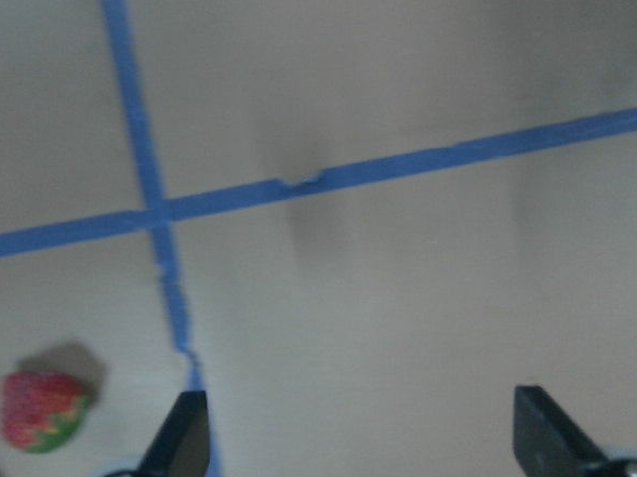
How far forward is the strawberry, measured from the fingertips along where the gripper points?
3.5cm
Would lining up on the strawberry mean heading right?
No
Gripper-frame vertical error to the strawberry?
Down: 2.0cm
